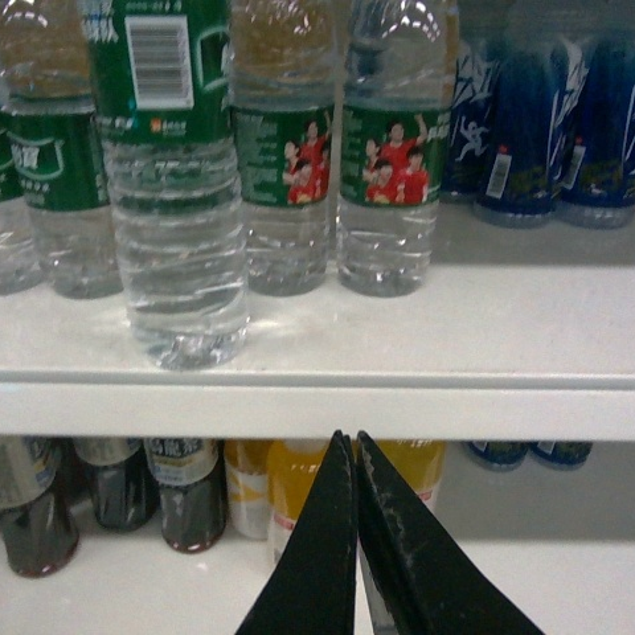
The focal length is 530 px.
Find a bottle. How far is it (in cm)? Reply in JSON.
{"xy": [163, 113], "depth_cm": 20.4}
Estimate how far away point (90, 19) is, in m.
0.193
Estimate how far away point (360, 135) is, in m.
0.298
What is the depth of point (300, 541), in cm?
7.0
